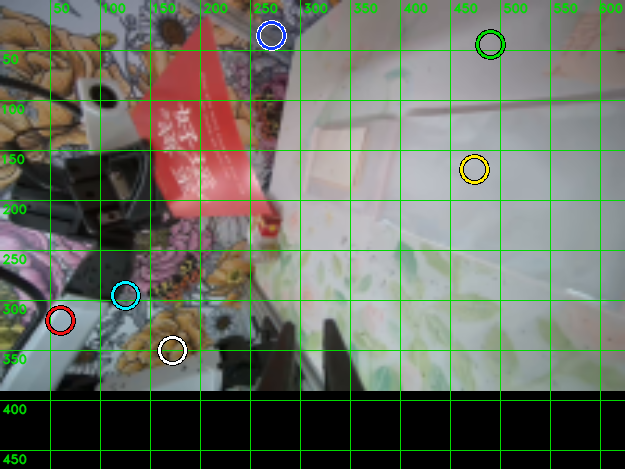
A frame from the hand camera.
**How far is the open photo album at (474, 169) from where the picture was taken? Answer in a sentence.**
It's roughly 23.5 cm from the lens.

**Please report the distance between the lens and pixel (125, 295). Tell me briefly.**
Estimated at 60.0 cm.

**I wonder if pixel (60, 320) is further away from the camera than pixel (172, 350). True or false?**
False

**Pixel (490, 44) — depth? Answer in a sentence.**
Its depth is about 24.3 cm.

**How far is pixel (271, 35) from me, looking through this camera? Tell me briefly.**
65.0 cm.

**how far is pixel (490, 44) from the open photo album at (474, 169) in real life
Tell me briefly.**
Around 13.4 cm.

